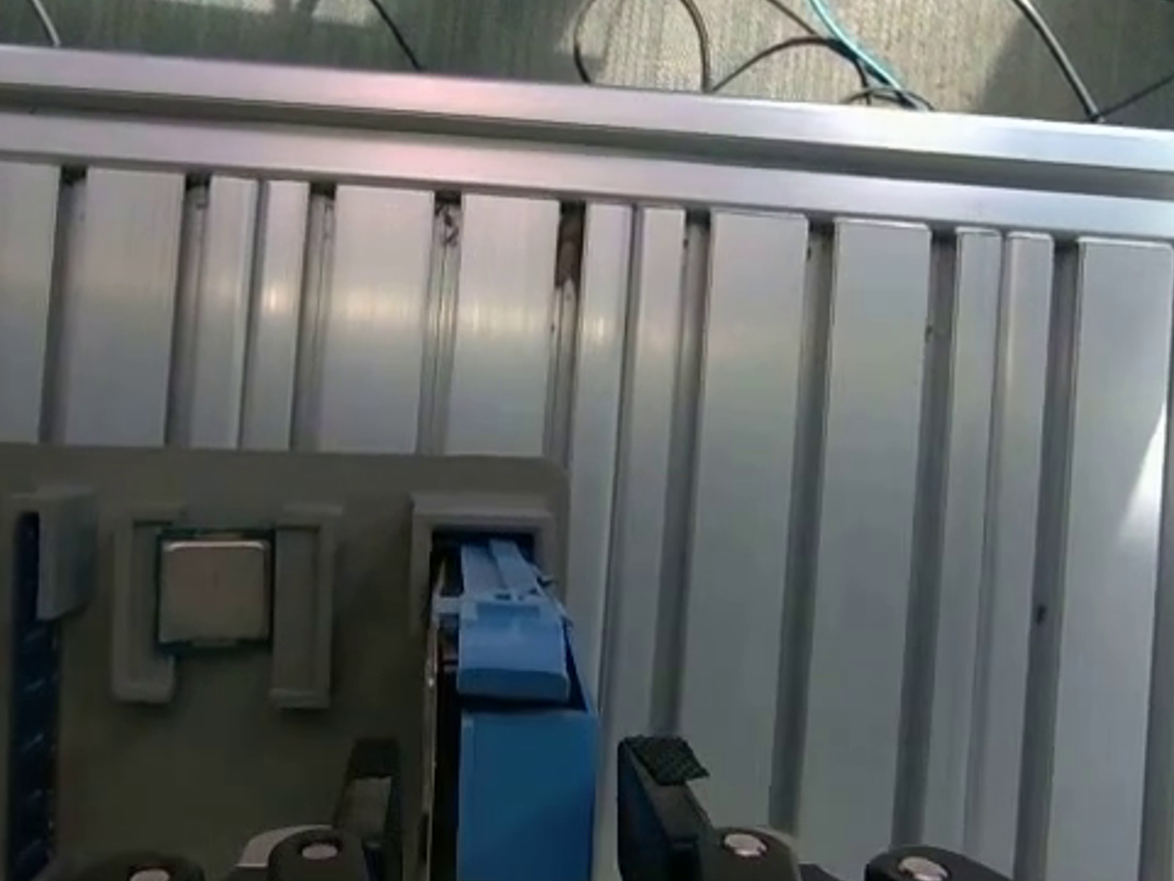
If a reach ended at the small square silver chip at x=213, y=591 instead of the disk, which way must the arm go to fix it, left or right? right
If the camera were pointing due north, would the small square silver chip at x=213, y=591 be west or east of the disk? west
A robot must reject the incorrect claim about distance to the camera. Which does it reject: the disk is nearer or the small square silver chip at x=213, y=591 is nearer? the small square silver chip is nearer
